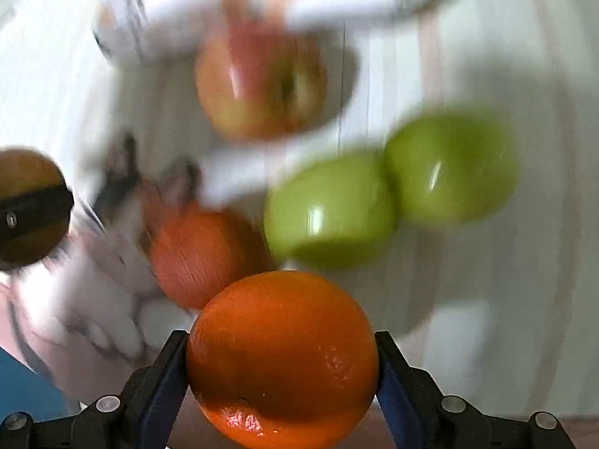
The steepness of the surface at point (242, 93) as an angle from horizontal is 45 deg.
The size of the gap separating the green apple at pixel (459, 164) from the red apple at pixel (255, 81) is 0.04 m.
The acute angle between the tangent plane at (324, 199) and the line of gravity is 85 deg.
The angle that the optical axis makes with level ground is 73 deg.
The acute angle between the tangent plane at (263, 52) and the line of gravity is 38 deg.
